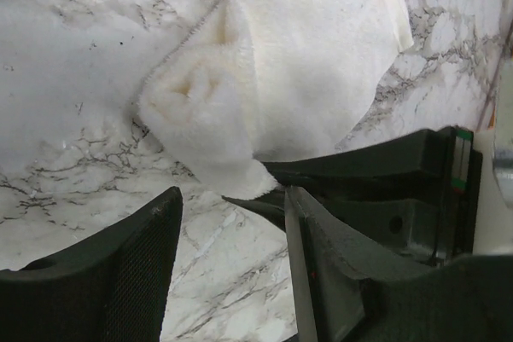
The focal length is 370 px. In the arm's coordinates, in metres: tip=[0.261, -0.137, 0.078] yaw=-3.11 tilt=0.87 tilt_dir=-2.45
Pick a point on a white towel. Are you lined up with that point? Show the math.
White towel: pixel (259, 94)
Going straight down, the gripper lands at: (147, 147)
Gap right in the picture ≈ 0.069 m
Gap up in the picture ≈ 0.020 m
Picture right, in the arm's axes = (cos(yaw), sin(yaw)) = (cos(-3.11), sin(-3.11)) = (-1.000, -0.032)
Picture up, in the arm's axes = (-sin(yaw), cos(yaw)) = (0.032, -1.000)
Move = gap right × picture right + gap up × picture up = 0.069 × (-1.000, -0.032) + 0.020 × (0.032, -1.000) = (-0.068, -0.022) m
Target = tip + move = (0.261, -0.137) + (-0.068, -0.022) = (0.193, -0.159) m
Distance to move = √((-0.068)² + (-0.022)²) = 0.071 m
Lined up (within 0.02 m)? 0.071 ≥ 0.02, so no
